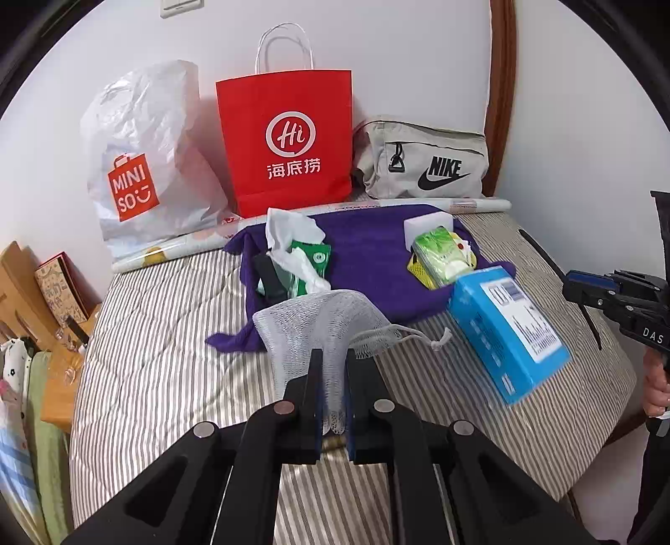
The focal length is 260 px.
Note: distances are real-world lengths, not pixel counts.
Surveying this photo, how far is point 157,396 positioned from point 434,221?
1.422 feet

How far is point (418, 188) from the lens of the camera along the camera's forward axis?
469mm

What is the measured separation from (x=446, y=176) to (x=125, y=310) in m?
0.64

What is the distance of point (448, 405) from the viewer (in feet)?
0.73

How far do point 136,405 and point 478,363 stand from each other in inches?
15.74

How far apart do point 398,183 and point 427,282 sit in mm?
246

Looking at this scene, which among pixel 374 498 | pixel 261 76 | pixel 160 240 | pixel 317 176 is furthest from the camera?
pixel 317 176

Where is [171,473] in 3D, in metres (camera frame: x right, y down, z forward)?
(-0.044, 0.051, 0.047)

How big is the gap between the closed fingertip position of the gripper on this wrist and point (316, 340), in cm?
1.4

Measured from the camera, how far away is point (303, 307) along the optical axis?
13.1 centimetres

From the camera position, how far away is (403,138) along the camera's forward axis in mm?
430

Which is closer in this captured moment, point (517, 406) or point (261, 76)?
point (517, 406)

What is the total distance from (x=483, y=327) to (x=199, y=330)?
0.33m

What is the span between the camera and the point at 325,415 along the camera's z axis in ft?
0.38

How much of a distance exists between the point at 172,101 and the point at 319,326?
40.0 cm

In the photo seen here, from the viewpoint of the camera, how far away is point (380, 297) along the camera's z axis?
0.32 m

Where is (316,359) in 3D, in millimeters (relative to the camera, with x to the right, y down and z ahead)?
(-6, 29, 106)

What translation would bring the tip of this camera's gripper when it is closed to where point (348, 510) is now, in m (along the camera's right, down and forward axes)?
(0.015, 0.148, 0.027)

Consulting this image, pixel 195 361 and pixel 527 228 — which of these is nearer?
pixel 195 361

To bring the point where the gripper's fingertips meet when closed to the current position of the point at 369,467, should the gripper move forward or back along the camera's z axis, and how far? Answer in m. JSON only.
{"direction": "forward", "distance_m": 0.055}

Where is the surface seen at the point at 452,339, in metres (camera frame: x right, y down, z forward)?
(0.146, 0.058, 0.282)

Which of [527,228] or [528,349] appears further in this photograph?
[527,228]

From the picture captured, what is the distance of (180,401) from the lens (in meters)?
0.22

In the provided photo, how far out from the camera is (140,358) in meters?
0.25

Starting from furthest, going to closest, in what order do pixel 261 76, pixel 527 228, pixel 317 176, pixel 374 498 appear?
pixel 527 228
pixel 317 176
pixel 261 76
pixel 374 498

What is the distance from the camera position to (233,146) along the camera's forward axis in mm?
360

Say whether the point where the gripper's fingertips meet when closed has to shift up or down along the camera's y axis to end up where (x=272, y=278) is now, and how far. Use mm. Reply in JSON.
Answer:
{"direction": "up", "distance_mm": 50}
